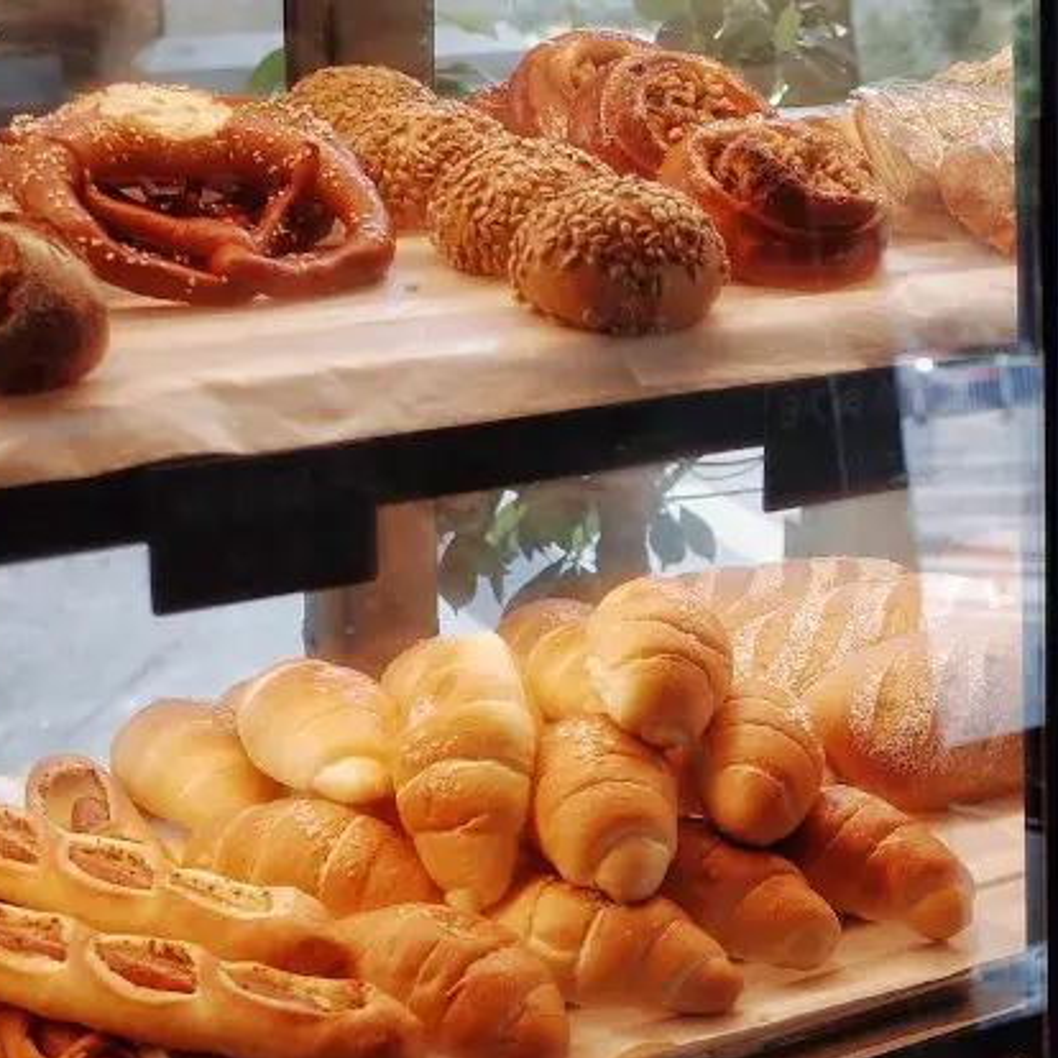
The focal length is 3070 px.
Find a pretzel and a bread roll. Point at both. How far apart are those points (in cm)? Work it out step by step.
Pretzel: pixel (198, 192), depth ≈ 134.3 cm
Bread roll: pixel (463, 762), depth ≈ 137.0 cm
Difference across the image ≈ 27.4 cm
Depth difference = 137.0 - 134.3 = 2.7 cm
Distance = √(difference across the image² + depth difference²) = √(27.4² + 2.7²) = 27.5 cm
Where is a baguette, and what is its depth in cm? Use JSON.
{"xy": [80, 967], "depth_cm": 126.4}
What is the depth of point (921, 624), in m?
1.531
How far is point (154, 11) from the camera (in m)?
1.393
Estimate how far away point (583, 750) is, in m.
1.401
